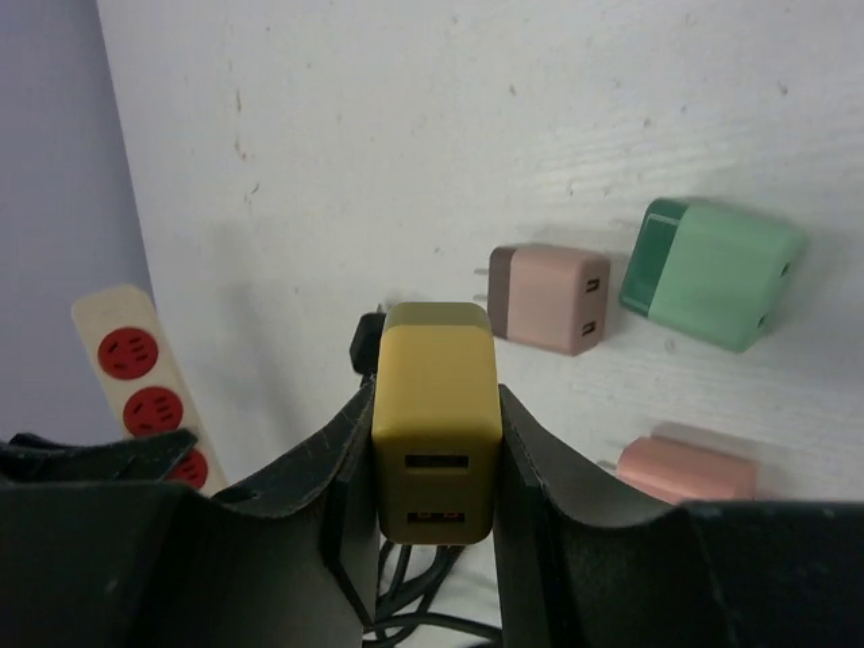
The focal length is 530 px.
- the teal socket block width, estimated: 46 millimetres
- the teal socket block depth (from camera): 166 millimetres
